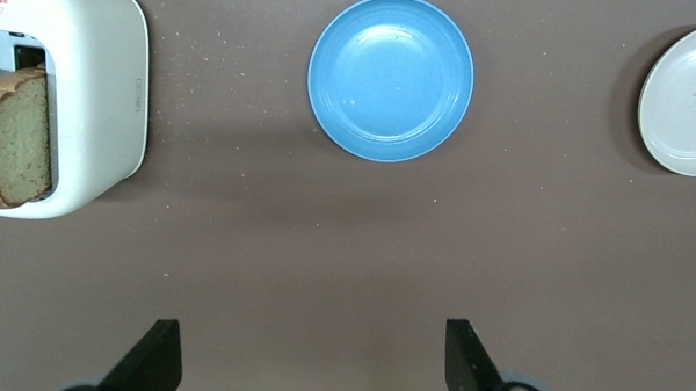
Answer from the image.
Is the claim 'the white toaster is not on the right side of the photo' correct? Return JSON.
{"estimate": "yes"}

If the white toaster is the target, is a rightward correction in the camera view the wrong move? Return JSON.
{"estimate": "yes"}

